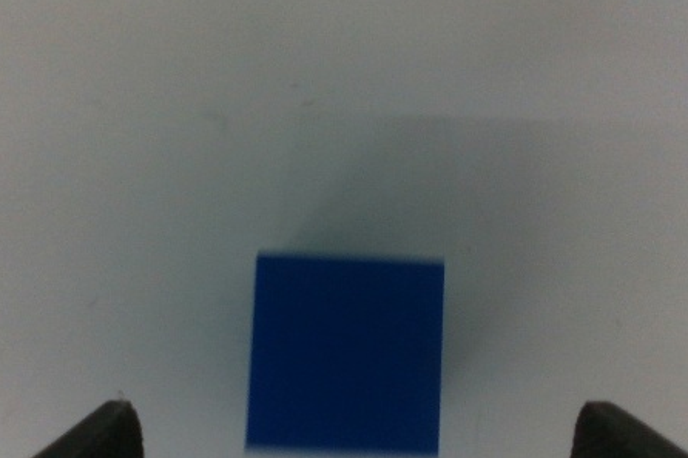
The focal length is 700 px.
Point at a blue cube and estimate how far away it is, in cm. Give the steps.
Pixel: (346, 312)
Opposite edges: (341, 451), (350, 259)
Apparent size = √((350 - 341)² + (451 - 259)²) = 192 px
Physical size ≈ 4.8 cm
Depth = focal length · physical size / apparent size = 700 · 4.8 / 192 = 17.5 cm
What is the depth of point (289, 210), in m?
0.23
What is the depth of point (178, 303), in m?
0.23
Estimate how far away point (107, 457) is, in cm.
10.2
